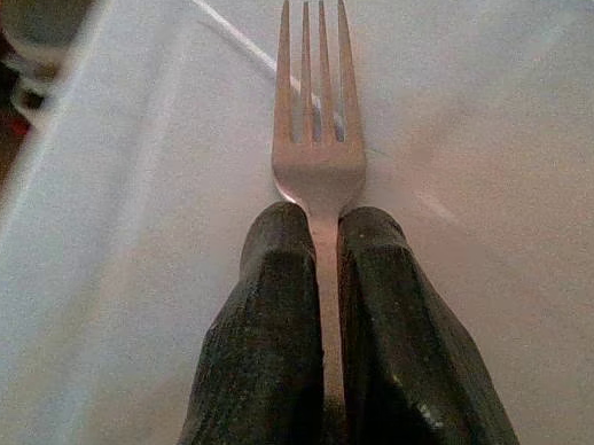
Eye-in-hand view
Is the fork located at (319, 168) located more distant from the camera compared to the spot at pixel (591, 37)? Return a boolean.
false
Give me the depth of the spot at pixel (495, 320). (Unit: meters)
0.104 m.
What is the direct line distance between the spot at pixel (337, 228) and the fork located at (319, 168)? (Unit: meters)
Around 0.021 m.
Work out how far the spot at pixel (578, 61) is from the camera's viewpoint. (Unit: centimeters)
15.3 cm.
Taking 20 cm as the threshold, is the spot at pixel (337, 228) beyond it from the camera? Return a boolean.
false
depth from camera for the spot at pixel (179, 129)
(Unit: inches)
The spot at pixel (179, 129) sits about 5.0 in away.
